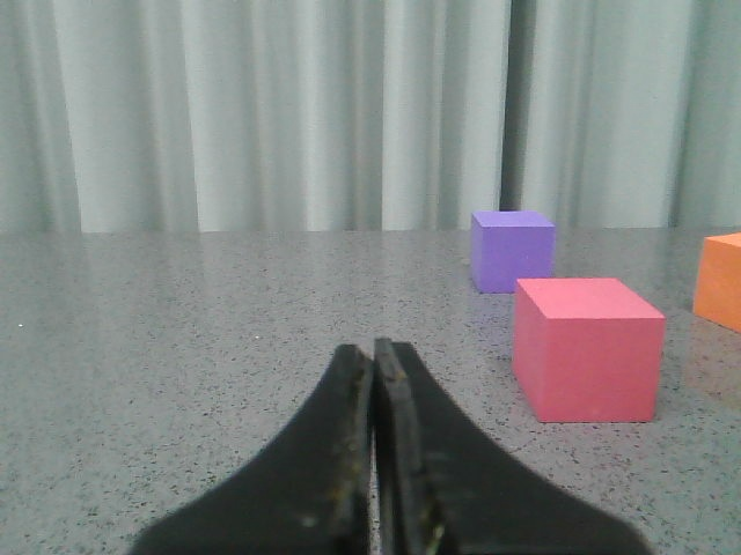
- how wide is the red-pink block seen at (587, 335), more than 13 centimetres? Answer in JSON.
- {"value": false}
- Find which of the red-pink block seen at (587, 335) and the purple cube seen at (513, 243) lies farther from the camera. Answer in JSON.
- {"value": "purple cube"}
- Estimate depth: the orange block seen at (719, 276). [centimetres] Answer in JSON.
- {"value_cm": 42.3}
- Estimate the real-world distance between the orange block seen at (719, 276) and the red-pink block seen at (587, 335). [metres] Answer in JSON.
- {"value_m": 0.199}
